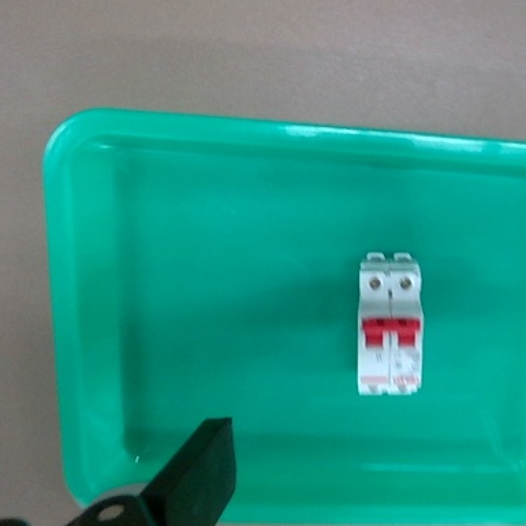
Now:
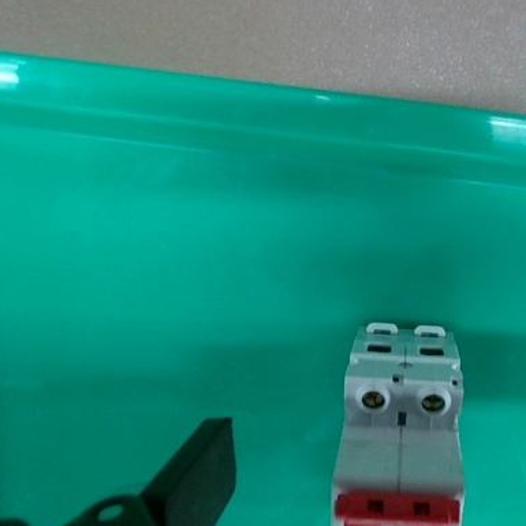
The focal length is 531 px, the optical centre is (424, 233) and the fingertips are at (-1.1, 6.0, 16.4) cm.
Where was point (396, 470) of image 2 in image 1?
[389, 311]
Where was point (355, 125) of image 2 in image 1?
[357, 142]
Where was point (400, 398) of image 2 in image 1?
[388, 282]
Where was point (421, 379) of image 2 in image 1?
[399, 271]
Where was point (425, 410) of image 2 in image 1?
[401, 287]
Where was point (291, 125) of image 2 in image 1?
[324, 144]
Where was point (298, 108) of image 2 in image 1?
[323, 135]
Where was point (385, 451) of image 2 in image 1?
[383, 306]
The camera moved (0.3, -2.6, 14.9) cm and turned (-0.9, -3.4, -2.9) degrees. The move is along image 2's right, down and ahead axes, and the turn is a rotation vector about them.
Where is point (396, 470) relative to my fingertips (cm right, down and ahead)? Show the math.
Match in image 1: (389, 311)
Lens distortion: small
Without the rotation = (389, 311) rotated by (0.9, 3.4, 2.9) degrees = (417, 301)
Parallax in y = 301 − 470 = -169 px
Pixels from centre = 301 − 233 = 68 px
Depth = (focal length × move down − pixels from centre × move ahead) / parallax = (531 × (-2.6) − 68 × 14.9) / (-169) = (-1380.6 − 1013.2) / (-169) = -2393.8 / (-169) = 14.2 cm
Right of the camera = (x − centre x) × depth / focal length = (396 − 424) × 14.2 / 531 = -0.7 cm
Down from the camera = (y − centre y) × depth / focal length = (470 − 233) × 14.2 / 531 = 6.3 cm
Offset = (right, down, depth) − fingertips = (-0.7, 6.3, 14.2) − (-1.1, 6.0, 16.4) = (0.4, 0.3, -2.2) cm
Between the fingers? yes
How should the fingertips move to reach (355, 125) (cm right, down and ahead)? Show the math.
Match in image 1: (357, 142)
Lens distortion: small
Without the rotation = (357, 142) rotated by (0.9, 3.4, 2.9) degrees = (394, 131)
Parallax in x = 394 − 355 = 39 px
Pixels from centre = 394 − 424 = -30 px
Depth = (focal length × move right − pixels from centre × move ahead) / parallax = (531 × 0.3 − (-30) × 14.9) / 39 = (159.3 − (-447)) / 39 = 606.3 / 39 = 15.5 cm
Right of the camera = (x − centre x) × depth / focal length = (355 − 424) × 15.5 / 531 = -2.0 cm
Down from the camera = (y − centre y) × depth / focal length = (125 − 233) × 15.5 / 531 = -3.2 cm
Offset = (right, down, depth) − fingertips = (-2.0, -3.2, 15.5) − (-1.1, 6.0, 16.4) = (-0.9, -9.2, -0.9) cm
Between the fingers? no
